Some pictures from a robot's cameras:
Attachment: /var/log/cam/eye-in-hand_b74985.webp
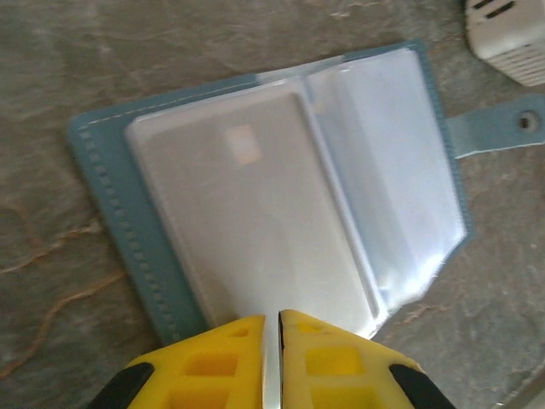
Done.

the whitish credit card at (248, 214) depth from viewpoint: 9.8 centimeters
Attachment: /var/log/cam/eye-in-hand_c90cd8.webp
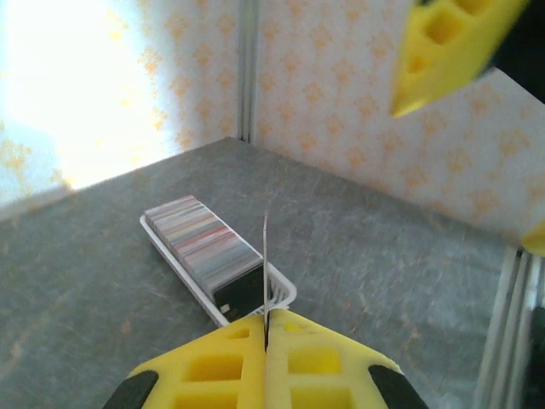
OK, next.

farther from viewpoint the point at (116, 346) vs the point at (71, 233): The point at (71, 233)
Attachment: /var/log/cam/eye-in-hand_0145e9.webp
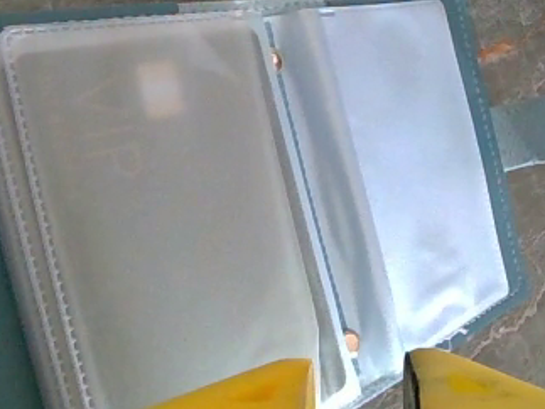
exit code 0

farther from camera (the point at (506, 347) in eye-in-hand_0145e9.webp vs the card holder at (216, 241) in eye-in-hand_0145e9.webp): The point at (506, 347) in eye-in-hand_0145e9.webp
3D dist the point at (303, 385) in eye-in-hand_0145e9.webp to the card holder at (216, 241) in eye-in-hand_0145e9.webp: 5.9 centimeters
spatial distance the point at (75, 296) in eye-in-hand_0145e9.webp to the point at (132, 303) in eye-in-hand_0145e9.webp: 1.1 centimeters
